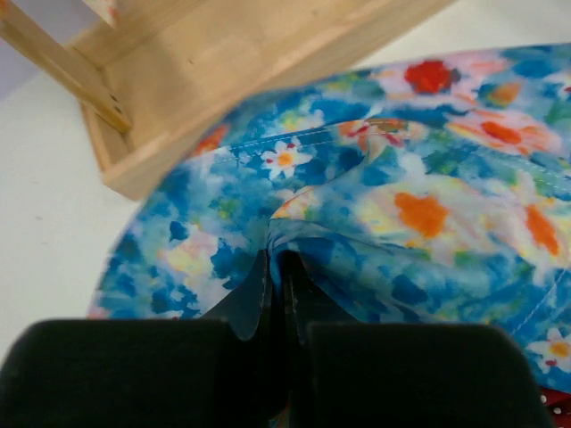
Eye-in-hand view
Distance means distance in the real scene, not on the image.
Point x=217, y=97 and point x=126, y=140 are 4.9 in apart.
Point x=72, y=273 has a depth from the camera of 15.4 in.
The photo places point x=217, y=97 at a depth of 16.1 in.
Relative to the camera, point x=545, y=14 sits at a depth of 13.4 in.
Of point x=197, y=125 and point x=126, y=140, the one with the larger depth is point x=126, y=140.
